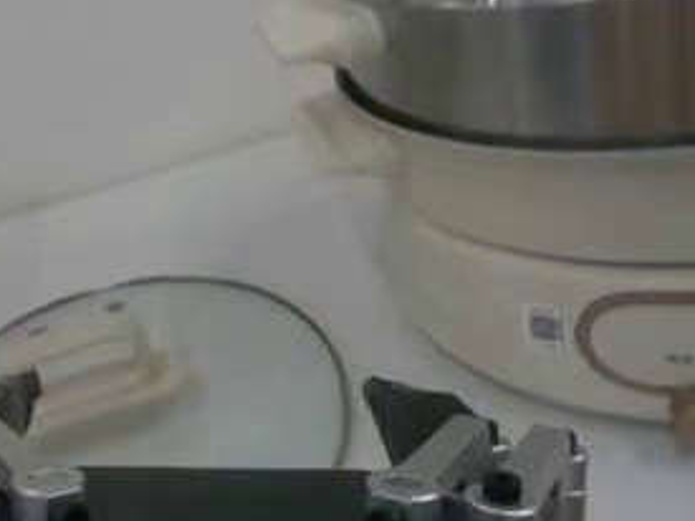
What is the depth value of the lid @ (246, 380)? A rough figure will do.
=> 47 cm
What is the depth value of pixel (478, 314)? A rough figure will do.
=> 41 cm
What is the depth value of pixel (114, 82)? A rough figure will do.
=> 67 cm
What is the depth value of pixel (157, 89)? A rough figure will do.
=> 68 cm
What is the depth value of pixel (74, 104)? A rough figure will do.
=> 67 cm
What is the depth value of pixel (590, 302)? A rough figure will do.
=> 37 cm
